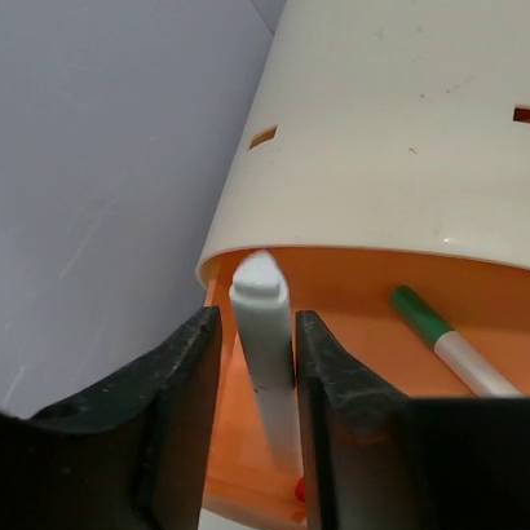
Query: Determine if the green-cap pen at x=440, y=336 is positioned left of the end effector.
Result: No
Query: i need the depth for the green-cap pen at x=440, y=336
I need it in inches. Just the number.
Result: 8.4
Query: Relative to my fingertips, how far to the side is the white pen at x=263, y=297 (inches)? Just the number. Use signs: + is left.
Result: -0.1
